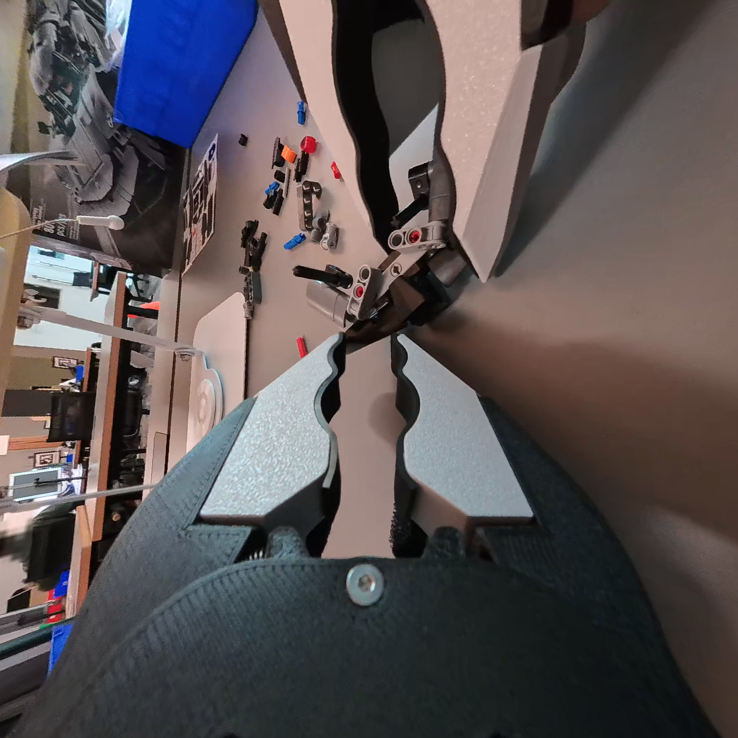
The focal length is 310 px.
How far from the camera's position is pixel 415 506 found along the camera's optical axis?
0.233 feet

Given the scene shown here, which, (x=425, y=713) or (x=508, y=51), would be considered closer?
(x=425, y=713)

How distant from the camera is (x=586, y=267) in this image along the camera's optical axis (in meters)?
0.099

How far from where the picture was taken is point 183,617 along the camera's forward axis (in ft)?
0.150

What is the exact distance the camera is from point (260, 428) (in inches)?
3.28

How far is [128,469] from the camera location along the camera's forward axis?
356.1cm

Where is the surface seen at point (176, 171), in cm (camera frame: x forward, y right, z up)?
(55.9, -34.5, 35.5)

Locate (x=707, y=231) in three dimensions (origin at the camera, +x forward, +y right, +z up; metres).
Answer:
(0.081, 0.088, 0.036)

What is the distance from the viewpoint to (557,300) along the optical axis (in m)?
0.105

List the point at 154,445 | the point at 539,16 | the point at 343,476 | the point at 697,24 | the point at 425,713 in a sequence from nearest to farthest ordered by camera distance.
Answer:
the point at 425,713 → the point at 539,16 → the point at 697,24 → the point at 343,476 → the point at 154,445

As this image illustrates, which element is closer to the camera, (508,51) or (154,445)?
(508,51)

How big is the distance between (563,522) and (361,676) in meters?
0.046

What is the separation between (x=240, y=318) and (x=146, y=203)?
422 mm

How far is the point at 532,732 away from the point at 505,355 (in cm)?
9.8

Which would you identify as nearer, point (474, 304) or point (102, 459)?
point (474, 304)

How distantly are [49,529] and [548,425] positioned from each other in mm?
3903

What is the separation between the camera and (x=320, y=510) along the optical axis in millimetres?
73

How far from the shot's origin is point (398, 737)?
3.6cm

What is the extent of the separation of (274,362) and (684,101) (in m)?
0.240

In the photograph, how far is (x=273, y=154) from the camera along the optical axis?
265 millimetres

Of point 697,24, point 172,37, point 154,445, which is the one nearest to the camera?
point 697,24

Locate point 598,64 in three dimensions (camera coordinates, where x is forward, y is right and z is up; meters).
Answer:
(0.101, 0.075, 0.100)

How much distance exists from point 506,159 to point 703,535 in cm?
10.6
